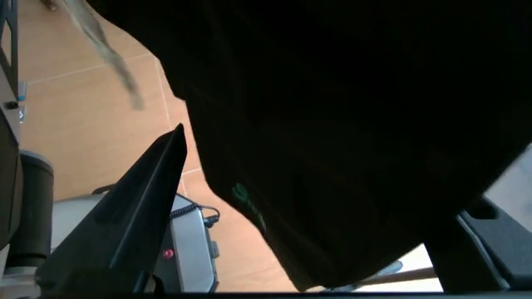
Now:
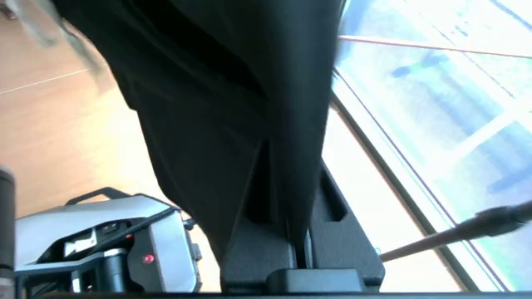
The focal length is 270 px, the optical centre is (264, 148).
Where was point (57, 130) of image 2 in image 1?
[87, 119]
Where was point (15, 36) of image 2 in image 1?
[55, 27]
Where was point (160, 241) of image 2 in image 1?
[181, 236]
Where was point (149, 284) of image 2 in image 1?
[167, 279]
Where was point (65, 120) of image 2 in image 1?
[95, 110]
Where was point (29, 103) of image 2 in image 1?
[63, 91]
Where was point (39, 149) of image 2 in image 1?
[70, 137]
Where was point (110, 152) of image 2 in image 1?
[136, 144]
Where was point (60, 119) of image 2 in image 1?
[90, 108]
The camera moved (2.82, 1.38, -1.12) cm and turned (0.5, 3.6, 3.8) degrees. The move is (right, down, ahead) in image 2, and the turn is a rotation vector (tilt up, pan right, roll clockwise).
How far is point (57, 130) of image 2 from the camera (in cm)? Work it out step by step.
Match in image 1: (87, 119)
Lens distortion: small
With the camera's turn undone = (87, 119) rotated by (-0.5, -3.6, -3.8) degrees = (60, 133)
Parallax in x = 60 − 57 = 3 px, too small to triangulate
Depth by eye ≈ 128.0 cm
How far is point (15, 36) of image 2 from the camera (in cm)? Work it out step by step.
Match in image 1: (55, 27)
Lens distortion: small
With the camera's turn undone = (55, 27) rotated by (-0.5, -3.6, -3.8) degrees = (19, 39)
Parallax in x = 19 − 15 = 4 px, too small to triangulate
Depth by eye ≈ 159.4 cm
